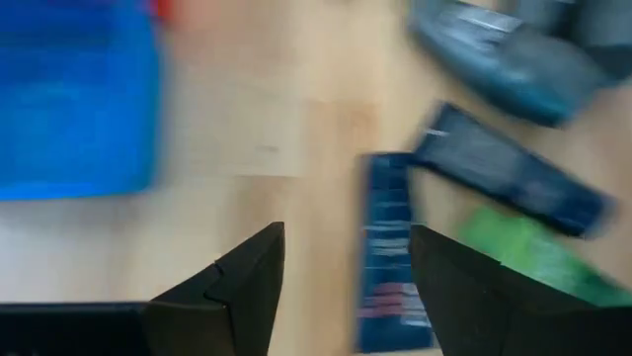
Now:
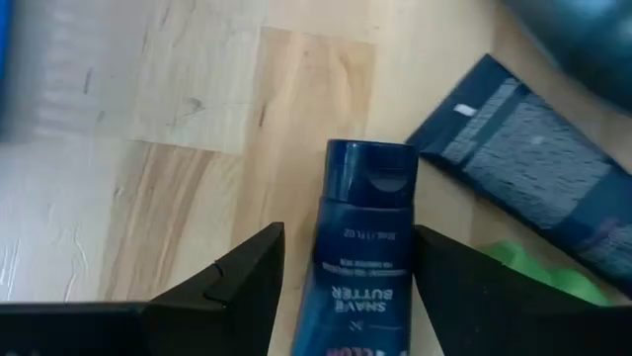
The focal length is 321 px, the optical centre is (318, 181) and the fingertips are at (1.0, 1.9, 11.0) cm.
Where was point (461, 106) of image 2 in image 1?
[437, 131]
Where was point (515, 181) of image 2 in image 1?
[472, 168]
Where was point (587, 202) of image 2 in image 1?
[516, 173]
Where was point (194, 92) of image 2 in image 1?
[269, 142]
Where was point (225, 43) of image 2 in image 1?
[285, 111]
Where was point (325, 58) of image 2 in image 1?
[348, 116]
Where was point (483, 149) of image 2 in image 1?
[452, 154]
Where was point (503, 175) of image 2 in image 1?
[465, 165]
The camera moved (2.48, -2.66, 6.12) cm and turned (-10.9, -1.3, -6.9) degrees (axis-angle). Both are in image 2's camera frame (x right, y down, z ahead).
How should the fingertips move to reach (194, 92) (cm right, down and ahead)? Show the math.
Match in image 1: (269, 142)
Lens distortion: small
With the camera's turn undone = (269, 142) rotated by (10.9, 1.3, 6.9) degrees = (283, 73)
Shift in x = 283 - 194 = 89 px
Pixels from centre = 283 - 318 = -35 px
Depth = (focal length · move right - pixels from centre · move ahead) / shift = (321 · 2.48 - (-35) · 6.12) / 89 = (796.08 - (-214.2)) / 89 = 1010.28 / 89 = 11.4 cm
Right of the camera = (x - centre x) · depth / focal length = (194 - 318) · 11.4 / 321 = -4.4 cm
Down from the camera = (y - centre y) · depth / focal length = (92 - 181) · 11.4 / 321 = -3.2 cm
From the fingertips = (right, down, depth) - fingertips = (-4.4, -3.2, 11.4) - (1.0, 1.9, 11.0) = (-5.4, -5.1, 0.4) cm
Is that point where the fingertips would close? no
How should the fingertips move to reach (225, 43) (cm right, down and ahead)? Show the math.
Match in image 1: (285, 111)
Lens distortion: small
With the camera's turn undone = (285, 111) rotated by (10.9, 1.3, 6.9) degrees = (303, 40)
Shift in x = 303 - 225 = 78 px
Pixels from centre = 303 - 318 = -15 px
Depth = (focal length · move right - pixels from centre · move ahead) / shift = (321 · 2.48 - (-15) · 6.12) / 78 = (796.08 - (-91.8)) / 78 = 887.88 / 78 = 11.4 cm
Right of the camera = (x - centre x) · depth / focal length = (225 - 318) · 11.4 / 321 = -3.3 cm
Down from the camera = (y - centre y) · depth / focal length = (43 - 181) · 11.4 / 321 = -4.9 cm
From the fingertips = (right, down, depth) - fingertips = (-3.3, -4.9, 11.4) - (1.0, 1.9, 11.0) = (-4.3, -6.8, 0.4) cm
Is that point where the fingertips would close? no
